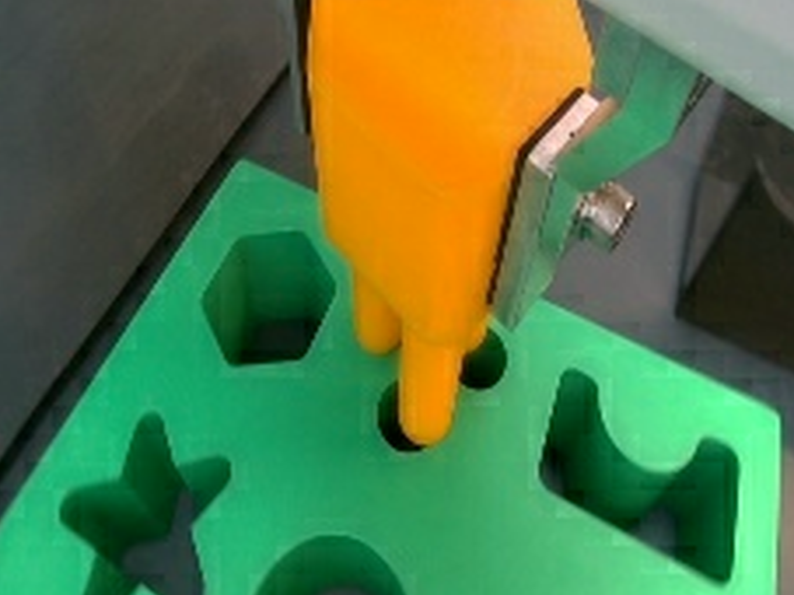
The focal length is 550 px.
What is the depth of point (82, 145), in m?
0.258
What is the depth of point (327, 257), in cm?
22.2
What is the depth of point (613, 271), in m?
0.279
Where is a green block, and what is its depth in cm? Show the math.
Pixel: (239, 414)
Edge pixels: (50, 453), (778, 453)
Apparent size = 778 - 50 = 728 px
Real size ≈ 24.7 cm
Depth = focal length * real size / apparent size = 550 * 24.7 / 728 = 18.7 cm
